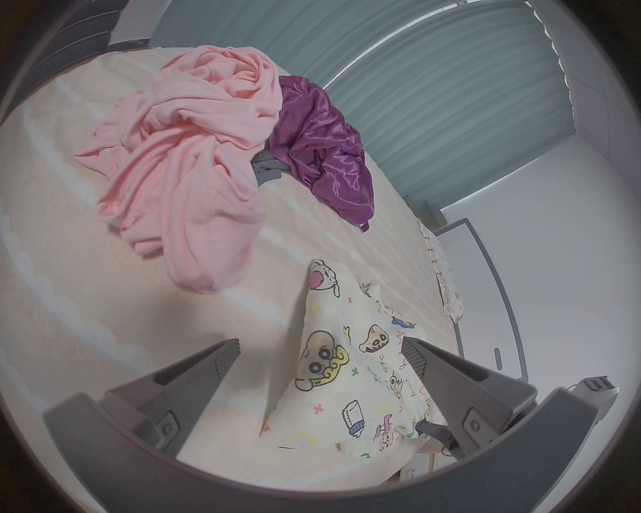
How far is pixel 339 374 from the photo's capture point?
121mm

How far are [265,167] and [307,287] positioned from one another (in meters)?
0.17

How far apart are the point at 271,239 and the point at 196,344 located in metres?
0.13

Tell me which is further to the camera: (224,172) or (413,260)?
(413,260)

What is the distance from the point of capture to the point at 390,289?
1.223ft

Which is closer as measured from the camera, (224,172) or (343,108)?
(224,172)

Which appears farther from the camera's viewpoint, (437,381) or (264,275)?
(264,275)

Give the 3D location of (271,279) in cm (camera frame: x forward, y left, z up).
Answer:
(16.9, 4.8, -2.3)

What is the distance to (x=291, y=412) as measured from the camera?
0.325 ft

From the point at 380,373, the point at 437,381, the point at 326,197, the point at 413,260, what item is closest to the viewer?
the point at 437,381

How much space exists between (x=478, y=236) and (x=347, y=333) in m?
1.78

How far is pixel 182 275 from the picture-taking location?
83 millimetres

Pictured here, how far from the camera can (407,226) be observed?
0.89 metres

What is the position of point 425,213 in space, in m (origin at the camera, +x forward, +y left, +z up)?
(1.692, -1.164, 0.469)

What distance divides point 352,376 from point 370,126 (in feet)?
5.10

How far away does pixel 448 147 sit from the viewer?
113.5 cm

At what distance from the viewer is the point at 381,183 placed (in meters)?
0.87

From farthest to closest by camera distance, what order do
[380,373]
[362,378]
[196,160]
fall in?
[380,373] > [362,378] > [196,160]

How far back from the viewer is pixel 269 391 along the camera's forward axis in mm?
118

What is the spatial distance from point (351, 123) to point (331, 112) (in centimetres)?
125.5

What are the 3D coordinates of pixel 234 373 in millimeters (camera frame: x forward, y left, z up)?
(107, 64, -89)

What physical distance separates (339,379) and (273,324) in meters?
0.07

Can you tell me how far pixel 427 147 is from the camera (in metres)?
1.18
